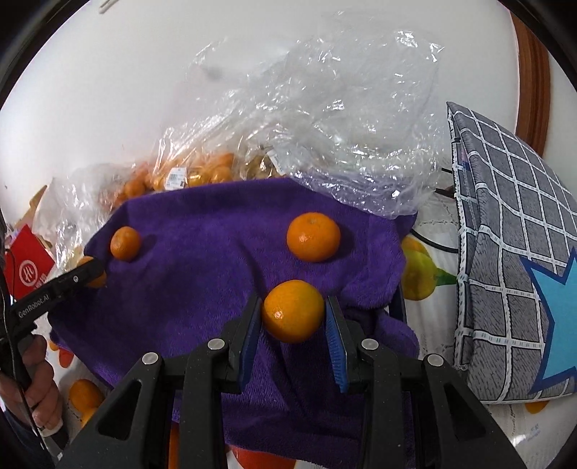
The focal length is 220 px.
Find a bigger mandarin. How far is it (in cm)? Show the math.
Position in the image: (293, 308)
Edge pixels: (272, 290), (314, 332)
Size in pixels = √((314 − 272)² + (332 − 290)²) = 59 px
Physical size ≈ 3.0 cm
Depth = focal length × physical size / size in pixels = 220 × 3.0 / 59 = 11.2 cm
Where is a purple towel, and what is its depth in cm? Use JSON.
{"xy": [215, 243], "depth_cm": 20.5}
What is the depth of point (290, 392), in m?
0.101
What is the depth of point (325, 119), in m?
0.206
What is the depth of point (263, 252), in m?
0.185
